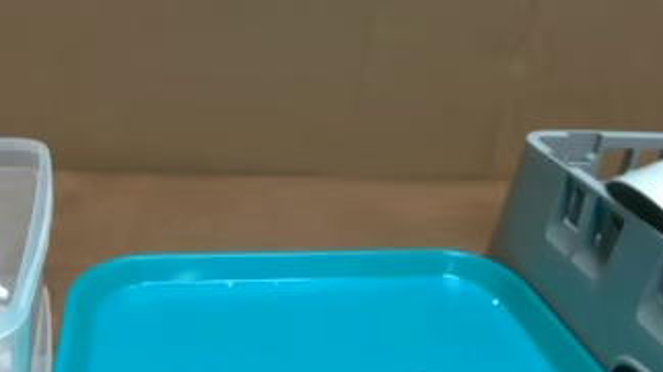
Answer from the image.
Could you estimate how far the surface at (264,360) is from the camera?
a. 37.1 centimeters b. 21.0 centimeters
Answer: a.
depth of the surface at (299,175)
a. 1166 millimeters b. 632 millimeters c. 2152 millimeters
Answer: b.
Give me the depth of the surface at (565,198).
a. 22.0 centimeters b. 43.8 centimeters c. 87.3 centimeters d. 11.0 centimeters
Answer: b.
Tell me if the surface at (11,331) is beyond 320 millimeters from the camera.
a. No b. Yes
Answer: a.
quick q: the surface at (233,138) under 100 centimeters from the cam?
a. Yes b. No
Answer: a.
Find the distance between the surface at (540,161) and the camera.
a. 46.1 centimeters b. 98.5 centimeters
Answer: a.
